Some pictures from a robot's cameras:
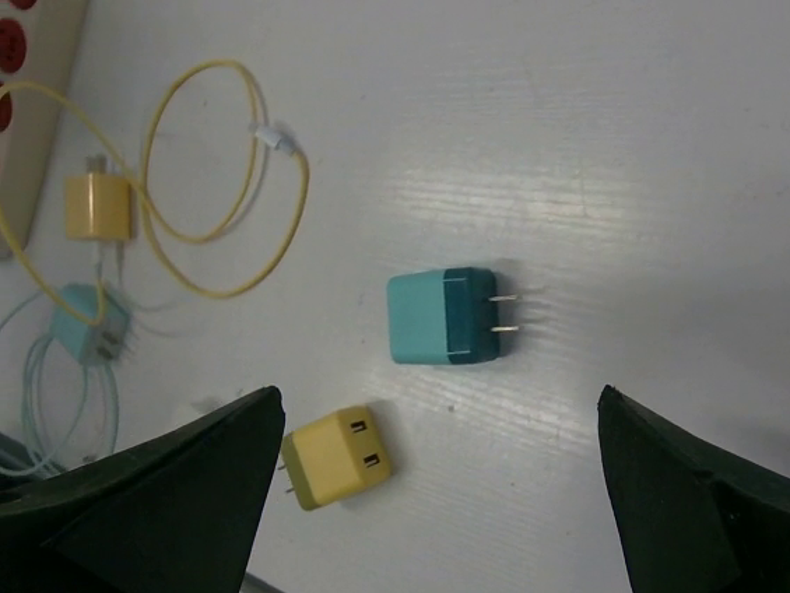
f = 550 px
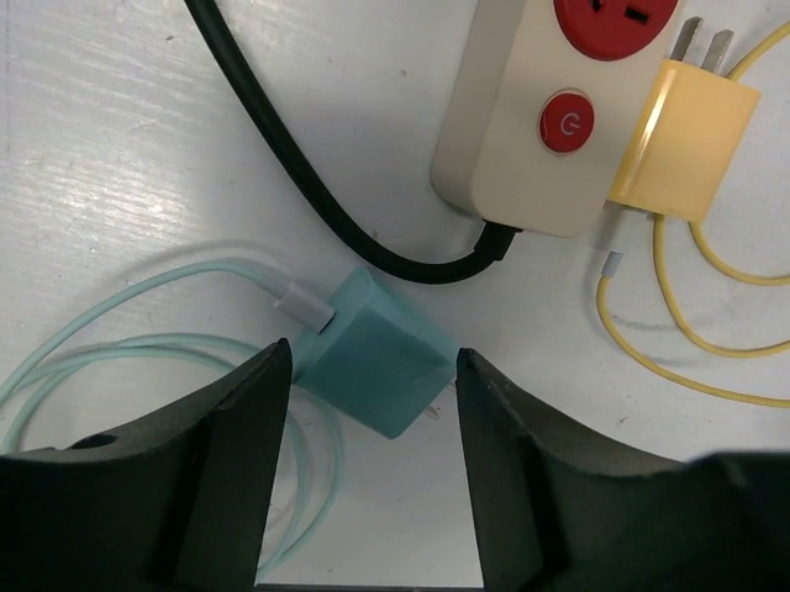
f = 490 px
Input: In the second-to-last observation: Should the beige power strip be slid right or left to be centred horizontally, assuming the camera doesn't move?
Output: Right
